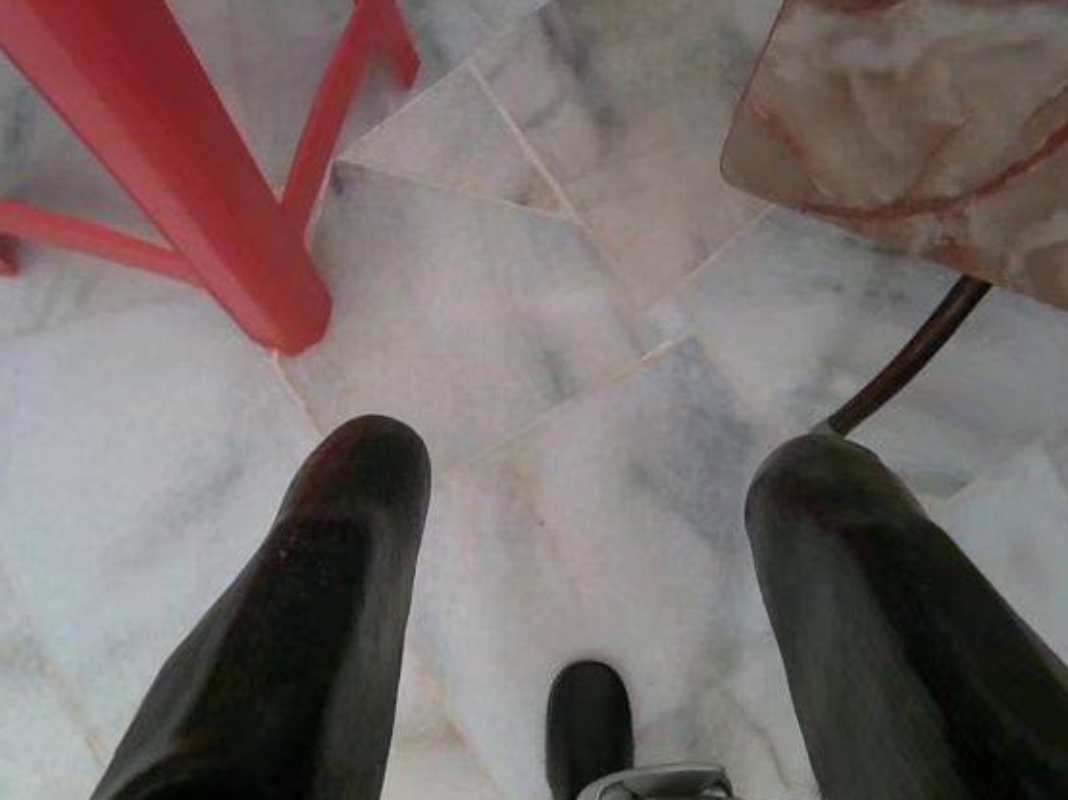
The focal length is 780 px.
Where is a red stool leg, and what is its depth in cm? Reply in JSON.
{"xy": [101, 47], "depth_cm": 37.9}
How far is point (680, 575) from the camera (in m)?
0.667
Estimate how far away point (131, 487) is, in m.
0.674
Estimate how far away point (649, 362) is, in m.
0.708
